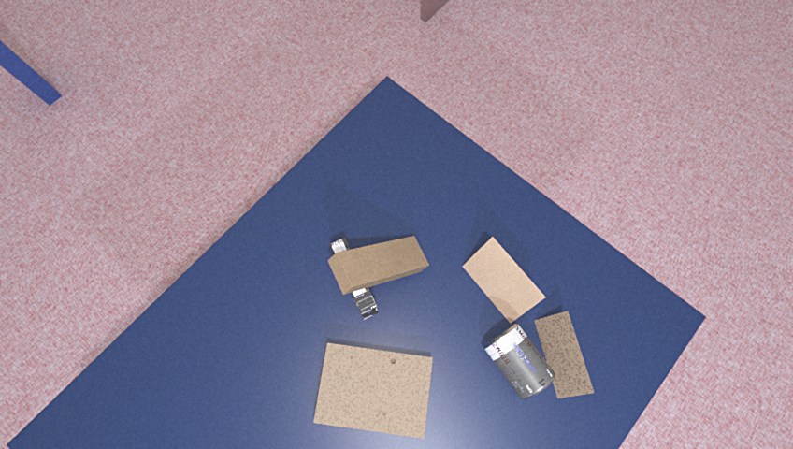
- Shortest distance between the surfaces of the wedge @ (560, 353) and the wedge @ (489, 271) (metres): 0.023
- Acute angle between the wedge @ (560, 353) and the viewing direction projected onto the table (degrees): 14
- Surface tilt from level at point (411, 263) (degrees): 39
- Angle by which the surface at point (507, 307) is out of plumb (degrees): 34
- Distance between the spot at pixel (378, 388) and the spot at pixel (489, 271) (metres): 0.289
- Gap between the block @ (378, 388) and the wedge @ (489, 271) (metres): 0.156
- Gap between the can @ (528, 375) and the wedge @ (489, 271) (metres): 0.017
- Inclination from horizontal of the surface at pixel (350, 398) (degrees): 0
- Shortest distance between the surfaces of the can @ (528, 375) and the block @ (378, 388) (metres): 0.093
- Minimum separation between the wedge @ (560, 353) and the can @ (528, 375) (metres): 0.018
